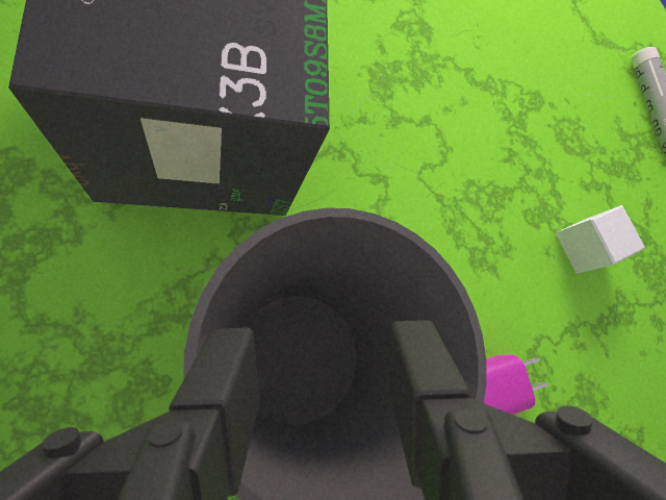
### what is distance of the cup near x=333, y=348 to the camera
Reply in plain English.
The cup near x=333, y=348 sits about 8.0 inches away.

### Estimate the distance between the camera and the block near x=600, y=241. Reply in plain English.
Approximately 9.3 inches.

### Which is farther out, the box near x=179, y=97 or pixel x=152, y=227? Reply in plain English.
That's pixel x=152, y=227.

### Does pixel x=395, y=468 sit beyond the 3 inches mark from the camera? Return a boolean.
true

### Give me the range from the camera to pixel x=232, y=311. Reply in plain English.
Roughly 6.0 inches from the viewpoint.

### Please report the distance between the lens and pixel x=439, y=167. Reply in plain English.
It's about 9.9 inches away.

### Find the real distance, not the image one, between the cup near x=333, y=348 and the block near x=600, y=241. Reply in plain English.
They're about 6.4 inches apart.

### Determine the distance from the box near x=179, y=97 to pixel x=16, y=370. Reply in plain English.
About 5.2 inches.

